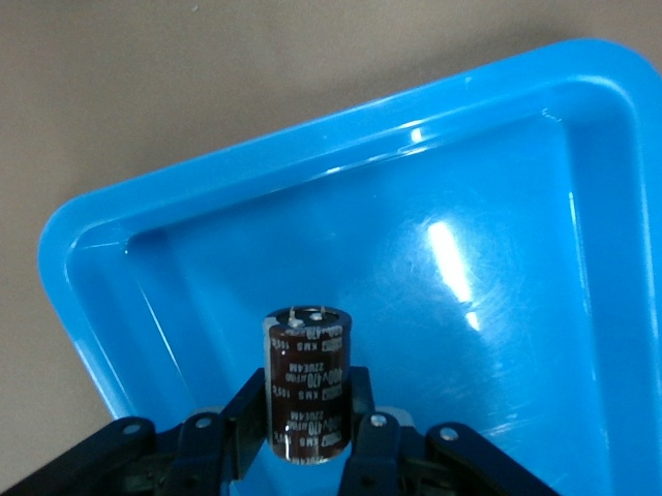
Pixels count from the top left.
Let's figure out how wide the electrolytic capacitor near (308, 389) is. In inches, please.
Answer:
The real-world width of the electrolytic capacitor near (308, 389) is close to 1.1 inches.
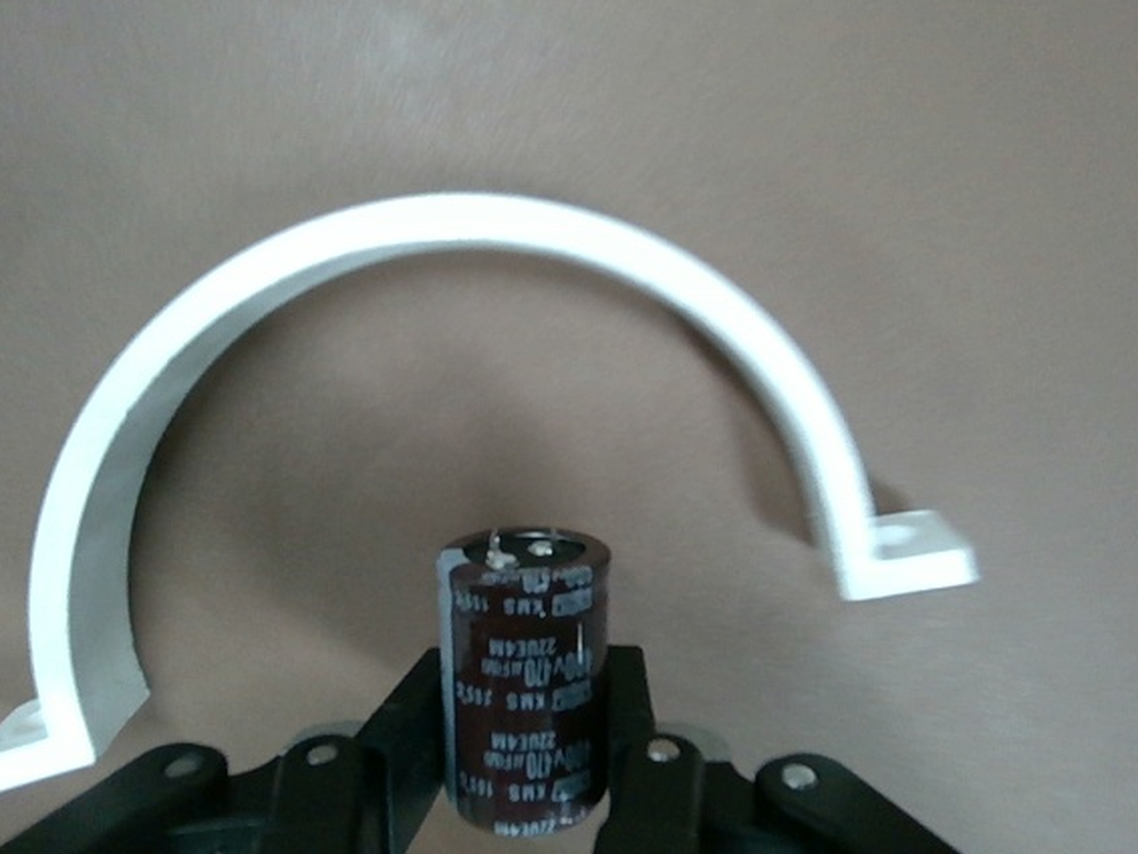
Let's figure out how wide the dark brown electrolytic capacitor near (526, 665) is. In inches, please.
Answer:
The real-world width of the dark brown electrolytic capacitor near (526, 665) is close to 1.1 inches.
